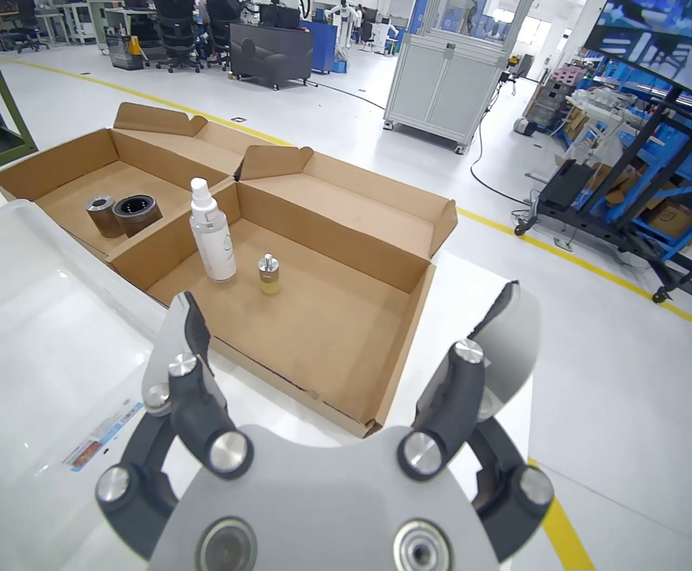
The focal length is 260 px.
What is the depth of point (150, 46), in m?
3.315
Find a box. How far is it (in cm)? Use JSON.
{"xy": [408, 325], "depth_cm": 27.7}
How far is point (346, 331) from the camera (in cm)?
33.1
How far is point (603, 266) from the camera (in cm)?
155.8
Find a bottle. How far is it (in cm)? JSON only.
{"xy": [212, 238], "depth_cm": 30.0}
